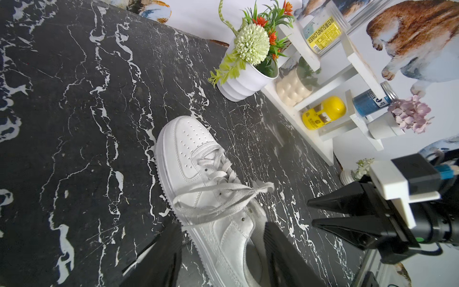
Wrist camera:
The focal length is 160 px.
In which direction and by how much should the end effector translate sideways to align with the shoe at (x=215, y=208)?
Answer:
Left: 1.1 cm
What is the depth gap between the gripper fingertips and the shoe at (x=215, y=208), along the approach direction only?
Answer:
Approx. 7.9 cm
